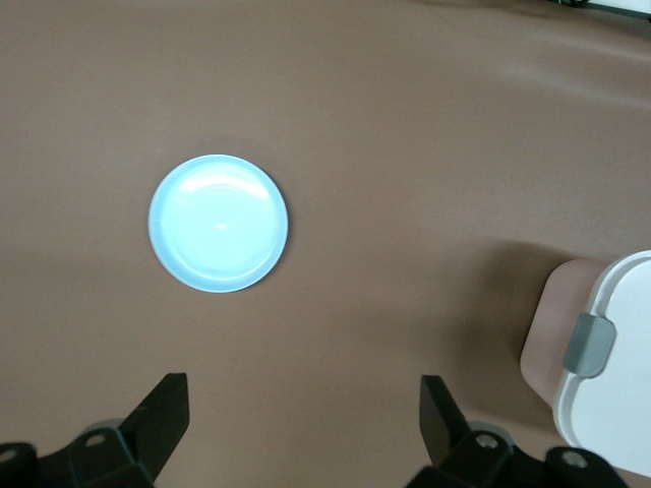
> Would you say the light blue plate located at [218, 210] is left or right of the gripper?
Left, that's it.
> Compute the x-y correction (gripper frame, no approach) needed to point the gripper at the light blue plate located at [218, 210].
Shift 14.2cm left and 8.0cm up.
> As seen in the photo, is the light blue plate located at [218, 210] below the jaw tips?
No.
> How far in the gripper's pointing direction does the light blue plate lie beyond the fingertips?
That'd be 38.4cm.
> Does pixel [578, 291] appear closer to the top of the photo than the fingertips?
Yes.
